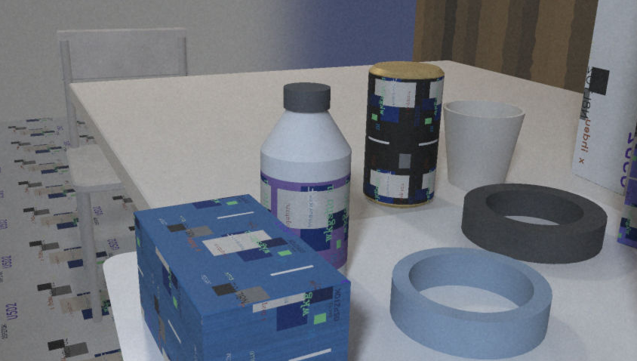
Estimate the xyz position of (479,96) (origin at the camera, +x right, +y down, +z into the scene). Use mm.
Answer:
(261, -136, 1056)

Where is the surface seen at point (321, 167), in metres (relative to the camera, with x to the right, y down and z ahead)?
(0.002, -0.008, 0.402)

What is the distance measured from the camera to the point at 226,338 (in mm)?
284

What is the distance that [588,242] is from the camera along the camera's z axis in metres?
0.48

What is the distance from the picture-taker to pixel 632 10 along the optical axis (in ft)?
1.96

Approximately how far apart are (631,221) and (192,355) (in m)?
0.37

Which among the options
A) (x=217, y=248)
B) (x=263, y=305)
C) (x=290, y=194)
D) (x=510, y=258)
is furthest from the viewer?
(x=510, y=258)

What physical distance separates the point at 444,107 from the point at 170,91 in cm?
54.2

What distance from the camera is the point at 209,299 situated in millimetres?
287

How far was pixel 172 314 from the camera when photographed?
32.5 cm

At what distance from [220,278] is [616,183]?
1.547 feet

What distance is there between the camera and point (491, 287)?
17.33 inches

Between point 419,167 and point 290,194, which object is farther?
point 419,167

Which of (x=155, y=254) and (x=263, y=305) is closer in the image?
(x=263, y=305)

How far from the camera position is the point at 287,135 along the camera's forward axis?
0.41 metres

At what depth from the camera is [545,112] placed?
955mm
